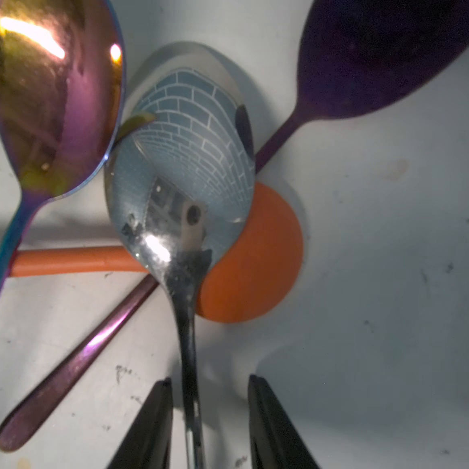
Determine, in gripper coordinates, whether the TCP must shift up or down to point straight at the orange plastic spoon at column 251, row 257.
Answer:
up
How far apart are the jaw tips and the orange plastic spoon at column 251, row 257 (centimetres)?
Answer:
4.6 centimetres
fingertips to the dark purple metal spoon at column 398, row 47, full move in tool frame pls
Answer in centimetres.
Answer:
5.4 centimetres to the right, 9.6 centimetres up, 2.6 centimetres forward
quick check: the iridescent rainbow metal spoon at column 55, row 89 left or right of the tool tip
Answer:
left
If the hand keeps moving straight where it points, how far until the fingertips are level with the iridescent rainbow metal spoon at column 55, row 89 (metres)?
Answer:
0.019 metres
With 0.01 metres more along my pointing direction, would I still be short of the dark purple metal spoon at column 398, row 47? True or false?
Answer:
true
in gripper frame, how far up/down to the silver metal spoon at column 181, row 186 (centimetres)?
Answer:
6.4 centimetres up
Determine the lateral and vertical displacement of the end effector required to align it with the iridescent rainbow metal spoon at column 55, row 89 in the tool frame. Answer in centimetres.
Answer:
4.0 centimetres to the left, 8.7 centimetres up
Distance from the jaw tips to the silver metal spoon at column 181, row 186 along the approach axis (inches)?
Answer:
0.5 inches
